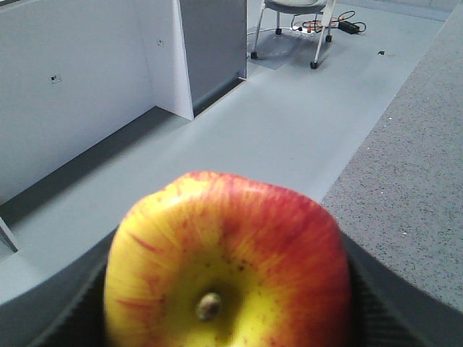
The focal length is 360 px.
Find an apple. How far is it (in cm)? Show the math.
Position in the image: (224, 259)
Edge pixels: (108, 259), (346, 259)
Span in the image = 346 - 108 = 238 px
Actual span ≈ 5.7 cm
Distance = focal length * actual span / span in the image = 360 * 5.7 / 238 = 8.6 cm
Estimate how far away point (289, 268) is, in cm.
8.3
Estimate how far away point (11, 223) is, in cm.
165.8
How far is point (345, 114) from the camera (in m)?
2.24
